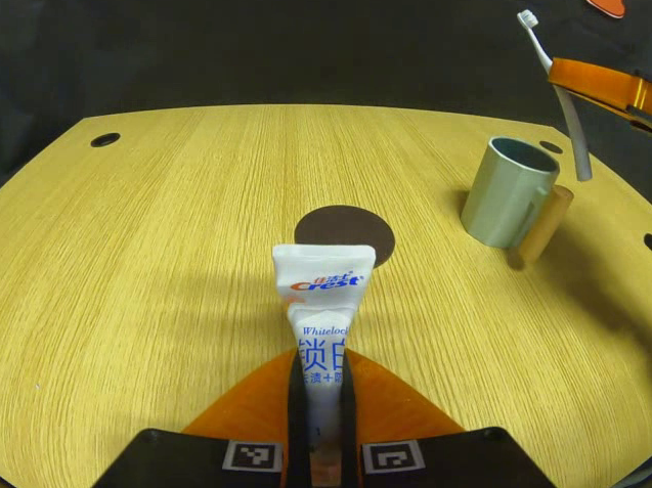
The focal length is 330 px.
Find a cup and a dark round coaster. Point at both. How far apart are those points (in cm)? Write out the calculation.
Cup: pixel (518, 168), depth: about 22.6 cm
Dark round coaster: pixel (336, 224), depth: about 29.2 cm
Gap in the image plane: about 15.3 cm
Depth gap = 29.2 - 22.6 = 6.6 cm
Distance = sqrt(gap in the image plane^2 + depth gap^2) = sqrt(15.3^2 + 6.6^2) = 16.7 cm
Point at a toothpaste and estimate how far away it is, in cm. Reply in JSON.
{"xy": [322, 273], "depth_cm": 14.4}
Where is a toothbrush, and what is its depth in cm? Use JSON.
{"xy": [587, 173], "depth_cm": 17.2}
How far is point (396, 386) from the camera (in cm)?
10.7
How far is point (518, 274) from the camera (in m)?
0.249
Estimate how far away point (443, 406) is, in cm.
15.4
